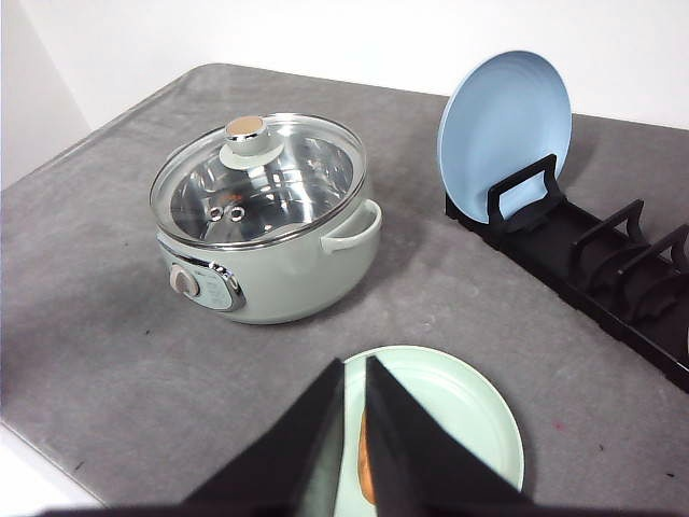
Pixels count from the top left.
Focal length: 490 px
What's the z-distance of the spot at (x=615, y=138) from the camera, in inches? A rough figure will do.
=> 28 inches
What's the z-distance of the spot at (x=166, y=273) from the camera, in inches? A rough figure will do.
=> 25 inches
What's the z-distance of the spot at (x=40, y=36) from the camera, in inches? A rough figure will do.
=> 54 inches
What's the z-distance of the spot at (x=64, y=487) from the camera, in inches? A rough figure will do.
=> 18 inches
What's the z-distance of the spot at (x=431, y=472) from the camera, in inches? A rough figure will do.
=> 3 inches
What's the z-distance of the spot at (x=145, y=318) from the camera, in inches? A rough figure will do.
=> 23 inches
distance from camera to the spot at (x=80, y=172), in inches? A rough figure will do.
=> 33 inches
